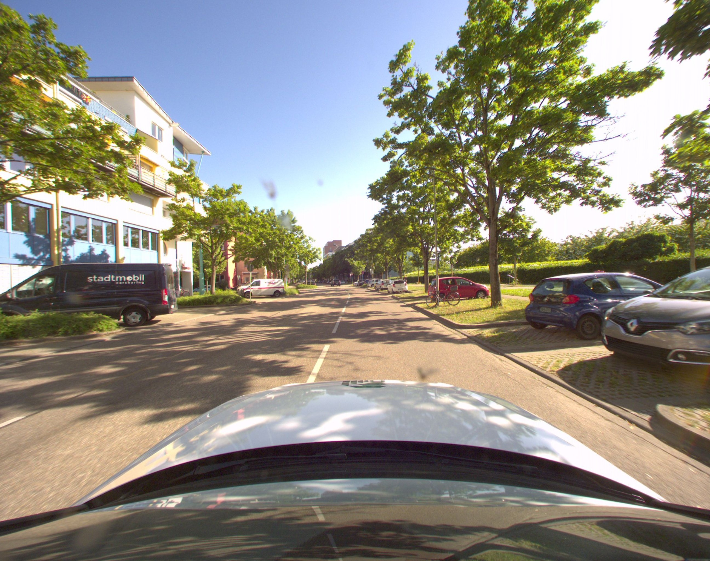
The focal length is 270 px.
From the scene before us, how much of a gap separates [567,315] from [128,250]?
26933 millimetres

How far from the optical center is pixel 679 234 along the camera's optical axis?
27550 millimetres

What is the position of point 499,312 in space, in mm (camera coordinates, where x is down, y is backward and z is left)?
(1226, -9865, -5189)

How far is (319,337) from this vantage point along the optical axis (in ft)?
23.7

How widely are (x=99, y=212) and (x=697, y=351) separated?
2696cm

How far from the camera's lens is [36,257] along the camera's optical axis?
1456 cm

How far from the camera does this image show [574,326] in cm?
596

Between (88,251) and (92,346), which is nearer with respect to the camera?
(92,346)

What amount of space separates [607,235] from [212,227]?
46.5 meters

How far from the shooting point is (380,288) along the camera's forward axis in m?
36.5

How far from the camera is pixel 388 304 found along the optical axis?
1629 cm

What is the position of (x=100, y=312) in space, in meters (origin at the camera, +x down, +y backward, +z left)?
(1.22, -9.74, 9.52)

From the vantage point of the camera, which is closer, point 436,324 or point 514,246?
point 436,324

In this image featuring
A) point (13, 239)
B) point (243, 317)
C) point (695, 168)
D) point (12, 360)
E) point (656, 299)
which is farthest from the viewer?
point (13, 239)

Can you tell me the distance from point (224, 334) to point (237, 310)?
8.51 metres

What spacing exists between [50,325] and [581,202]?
700 inches

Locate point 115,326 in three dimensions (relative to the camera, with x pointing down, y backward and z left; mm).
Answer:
(1640, -9204, 8464)

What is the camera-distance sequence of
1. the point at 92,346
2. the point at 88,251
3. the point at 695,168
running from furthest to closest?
the point at 88,251 > the point at 92,346 > the point at 695,168

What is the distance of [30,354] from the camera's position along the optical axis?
643 cm

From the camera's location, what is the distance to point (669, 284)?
4.71 m

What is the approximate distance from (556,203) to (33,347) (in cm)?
1830

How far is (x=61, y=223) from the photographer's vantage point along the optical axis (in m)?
15.6

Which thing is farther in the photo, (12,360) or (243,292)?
(243,292)
